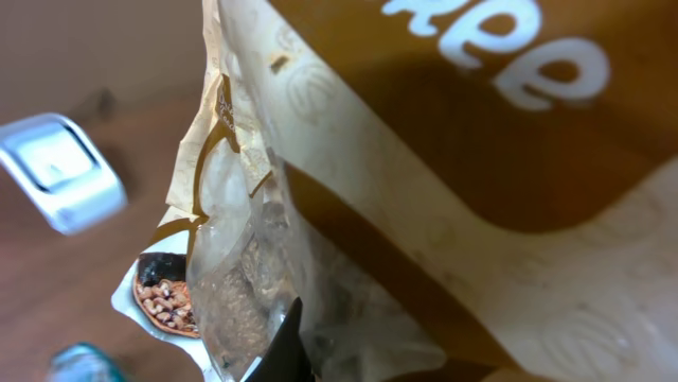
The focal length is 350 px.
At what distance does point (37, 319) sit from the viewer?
395mm

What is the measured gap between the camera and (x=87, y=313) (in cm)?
41.5

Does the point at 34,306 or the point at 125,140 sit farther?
the point at 125,140

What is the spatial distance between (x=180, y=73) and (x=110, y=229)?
309mm

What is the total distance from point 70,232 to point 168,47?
32.4 cm

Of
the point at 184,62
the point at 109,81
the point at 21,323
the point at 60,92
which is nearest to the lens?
the point at 21,323

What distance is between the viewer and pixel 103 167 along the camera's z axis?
45.5cm

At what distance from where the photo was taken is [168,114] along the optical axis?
24.35 inches

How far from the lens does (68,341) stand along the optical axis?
15.55 inches

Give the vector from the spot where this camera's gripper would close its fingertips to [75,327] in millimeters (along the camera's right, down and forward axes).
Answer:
(-313, 127, 309)

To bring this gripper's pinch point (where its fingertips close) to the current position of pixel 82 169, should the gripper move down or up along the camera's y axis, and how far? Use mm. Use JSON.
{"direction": "up", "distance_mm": 63}

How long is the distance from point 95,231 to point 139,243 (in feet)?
0.190

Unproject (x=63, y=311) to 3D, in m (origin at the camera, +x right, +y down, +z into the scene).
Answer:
(-0.332, 0.143, 0.408)

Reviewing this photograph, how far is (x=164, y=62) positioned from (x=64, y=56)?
0.490 ft

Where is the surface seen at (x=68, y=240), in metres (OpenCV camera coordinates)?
(-0.361, 0.064, 0.452)

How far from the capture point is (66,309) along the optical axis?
1.346 ft

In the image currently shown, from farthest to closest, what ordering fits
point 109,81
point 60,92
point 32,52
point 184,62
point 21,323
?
point 184,62 → point 109,81 → point 60,92 → point 32,52 → point 21,323

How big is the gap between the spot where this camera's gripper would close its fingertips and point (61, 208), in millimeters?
469

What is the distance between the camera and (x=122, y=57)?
518mm

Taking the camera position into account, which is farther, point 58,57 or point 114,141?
point 114,141

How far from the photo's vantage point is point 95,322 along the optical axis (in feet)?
1.356

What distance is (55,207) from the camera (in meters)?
0.413

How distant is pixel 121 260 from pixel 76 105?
0.848ft

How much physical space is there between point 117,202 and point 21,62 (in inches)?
8.02

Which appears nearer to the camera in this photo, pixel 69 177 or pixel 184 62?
pixel 69 177

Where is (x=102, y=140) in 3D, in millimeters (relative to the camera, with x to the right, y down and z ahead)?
(-381, -82, 545)
